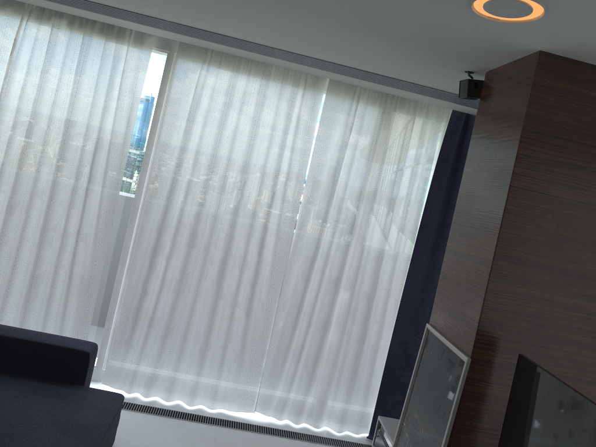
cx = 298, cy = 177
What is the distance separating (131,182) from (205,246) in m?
0.74

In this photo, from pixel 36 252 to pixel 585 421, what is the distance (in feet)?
11.2

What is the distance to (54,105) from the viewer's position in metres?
3.65

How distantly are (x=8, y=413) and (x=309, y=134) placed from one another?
2.46 metres

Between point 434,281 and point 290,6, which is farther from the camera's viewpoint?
point 434,281

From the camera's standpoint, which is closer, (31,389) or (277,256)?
(31,389)

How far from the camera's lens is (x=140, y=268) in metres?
3.72

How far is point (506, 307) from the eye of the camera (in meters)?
2.20

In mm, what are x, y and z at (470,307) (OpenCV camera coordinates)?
(767, 578, 2285)

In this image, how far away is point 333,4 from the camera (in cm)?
221

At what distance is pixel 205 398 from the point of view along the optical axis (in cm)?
378

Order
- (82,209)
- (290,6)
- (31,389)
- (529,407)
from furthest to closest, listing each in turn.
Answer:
(82,209) > (31,389) > (290,6) > (529,407)

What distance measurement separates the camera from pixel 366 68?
3186 mm

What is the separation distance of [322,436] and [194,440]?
3.17ft

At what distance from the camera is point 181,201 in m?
3.73

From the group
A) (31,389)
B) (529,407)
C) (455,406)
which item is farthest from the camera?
(31,389)

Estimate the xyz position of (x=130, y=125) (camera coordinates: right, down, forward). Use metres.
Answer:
(-1.21, -0.38, 3.71)

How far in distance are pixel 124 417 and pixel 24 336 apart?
862 millimetres

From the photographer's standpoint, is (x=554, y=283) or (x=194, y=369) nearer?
(x=554, y=283)

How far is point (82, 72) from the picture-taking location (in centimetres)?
364

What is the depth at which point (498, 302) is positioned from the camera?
219cm

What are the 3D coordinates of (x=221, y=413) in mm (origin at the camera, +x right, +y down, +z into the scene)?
(-557, 1718, 3743)

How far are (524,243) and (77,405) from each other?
2461 mm
